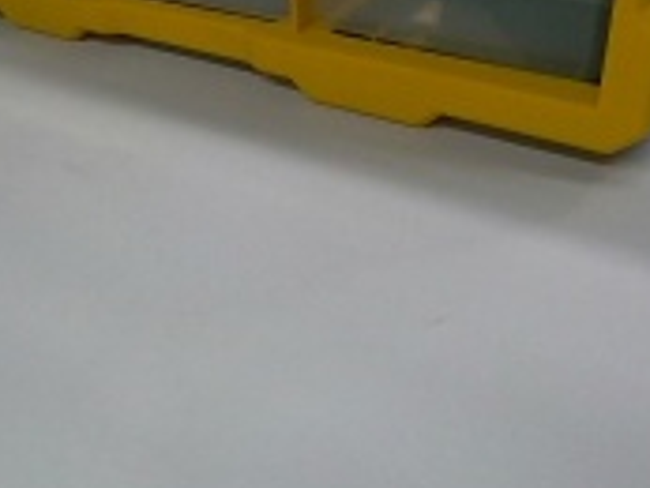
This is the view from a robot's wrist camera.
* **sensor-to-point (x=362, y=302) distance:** 235 mm
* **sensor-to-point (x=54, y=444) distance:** 198 mm
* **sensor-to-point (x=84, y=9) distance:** 377 mm
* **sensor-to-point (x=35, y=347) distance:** 226 mm
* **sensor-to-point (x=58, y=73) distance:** 369 mm
